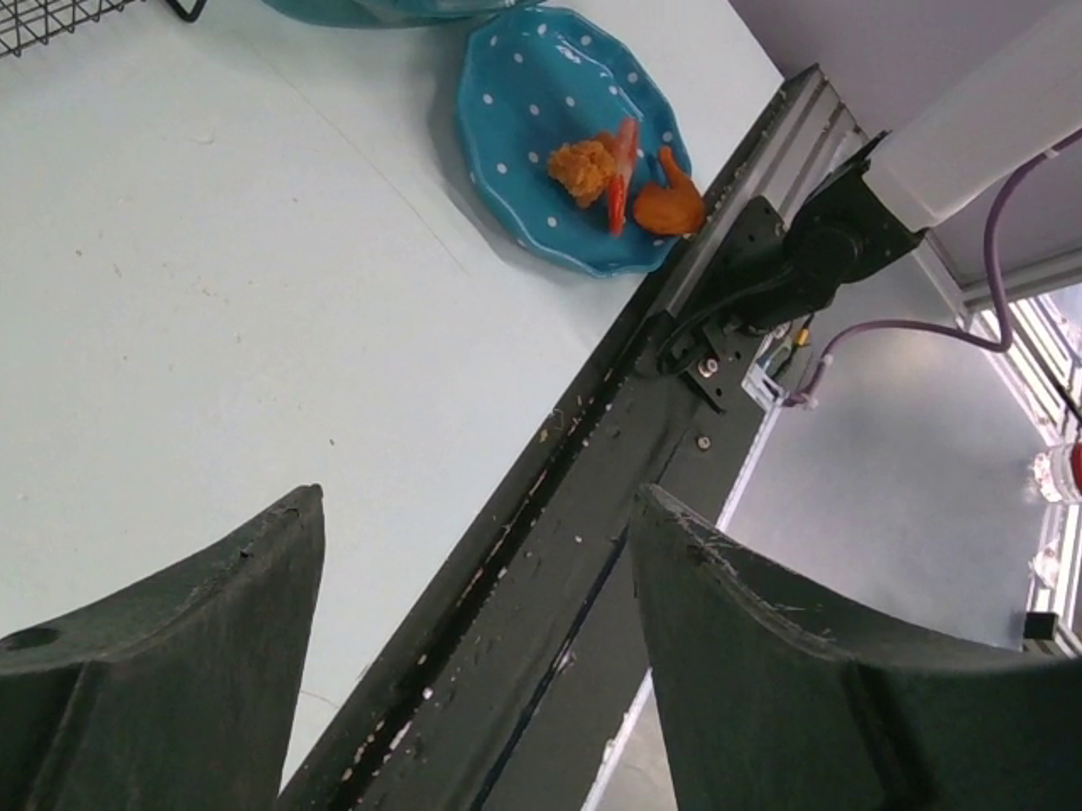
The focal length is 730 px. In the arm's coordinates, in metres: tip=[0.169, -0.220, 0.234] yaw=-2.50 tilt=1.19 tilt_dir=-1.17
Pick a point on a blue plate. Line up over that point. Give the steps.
Blue plate: pixel (555, 80)
Going straight down, the gripper lands at: (237, 557)
Error right in the picture ≈ 0.187 m
Error up in the picture ≈ 0.331 m
Picture right, in the arm's axes = (cos(yaw), sin(yaw)) = (cos(-2.50), sin(-2.50)) = (-0.801, -0.598)
Picture up, in the arm's axes = (-sin(yaw), cos(yaw)) = (0.598, -0.801)
Move = error right · picture right + error up · picture up = 0.187 · (-0.801, -0.598) + 0.331 · (0.598, -0.801) = (0.048, -0.377) m
New position = tip + move = (0.169, -0.220) + (0.048, -0.377) = (0.217, -0.597) m
Length of the move = √(0.048² + (-0.377)²) = 0.380 m
Lined up to begin with (within 0.02 m)? 0.380 ≥ 0.02, so no
